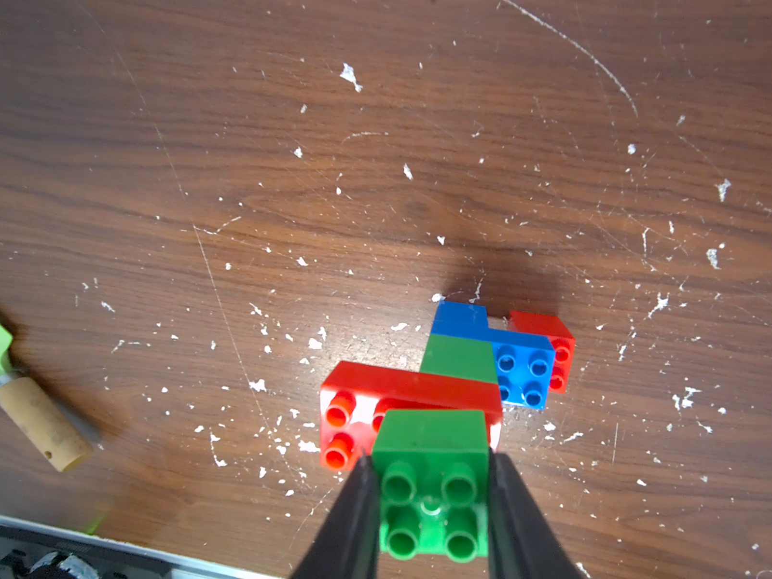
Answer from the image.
Could you work out the full three-part move from my fingertips to the green brick at (454, 356)?
Answer: Right by 1.3 centimeters / up by 0.0 centimeters / forward by 5.4 centimeters
how far till the fingertips are even with the wooden handle
Answer: Roughly 12.0 centimeters
With respect to the gripper, is the wooden handle located on the left or on the right?
Answer: Left
